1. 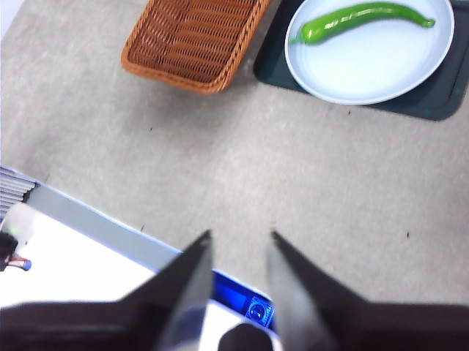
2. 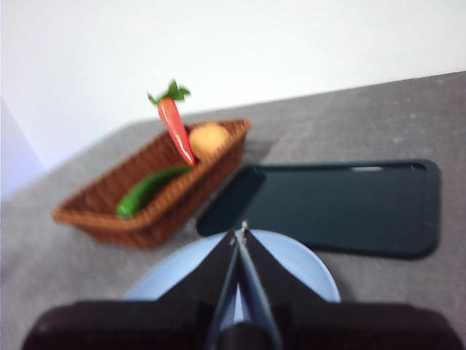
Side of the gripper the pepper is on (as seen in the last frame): left
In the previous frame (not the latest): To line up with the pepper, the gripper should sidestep right.
